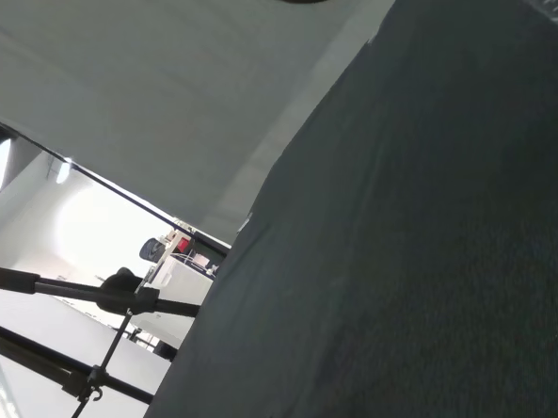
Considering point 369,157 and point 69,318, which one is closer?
point 369,157

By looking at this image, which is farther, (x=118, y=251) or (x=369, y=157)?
(x=118, y=251)

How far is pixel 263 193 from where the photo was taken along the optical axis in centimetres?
90.2

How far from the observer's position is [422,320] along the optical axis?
0.21 m

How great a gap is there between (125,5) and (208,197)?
2.687 feet

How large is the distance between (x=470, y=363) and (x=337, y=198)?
275 mm

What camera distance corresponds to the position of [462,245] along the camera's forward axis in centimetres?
21.5

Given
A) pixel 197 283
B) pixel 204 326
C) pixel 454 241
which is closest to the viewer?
pixel 454 241

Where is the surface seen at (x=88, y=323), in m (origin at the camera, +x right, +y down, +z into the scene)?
(-0.776, 0.468, 2.362)

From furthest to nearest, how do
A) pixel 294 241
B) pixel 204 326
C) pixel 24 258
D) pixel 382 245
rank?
pixel 24 258 > pixel 204 326 > pixel 294 241 > pixel 382 245

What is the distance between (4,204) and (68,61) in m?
5.99

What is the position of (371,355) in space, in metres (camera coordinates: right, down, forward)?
(0.037, 0.059, 0.231)

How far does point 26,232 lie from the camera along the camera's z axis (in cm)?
731.5

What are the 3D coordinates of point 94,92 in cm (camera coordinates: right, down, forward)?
(-67.3, -42.5, 210.9)

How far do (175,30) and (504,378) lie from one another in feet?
6.13

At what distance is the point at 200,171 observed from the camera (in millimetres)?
2275

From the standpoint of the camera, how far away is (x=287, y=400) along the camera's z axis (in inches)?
11.24

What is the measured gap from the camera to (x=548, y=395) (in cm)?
13.5

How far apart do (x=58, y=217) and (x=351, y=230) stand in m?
7.60

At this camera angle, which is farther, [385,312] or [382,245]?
[382,245]

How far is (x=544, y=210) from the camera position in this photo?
0.18m

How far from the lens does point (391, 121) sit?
422 millimetres

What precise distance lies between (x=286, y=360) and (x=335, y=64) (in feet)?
5.30
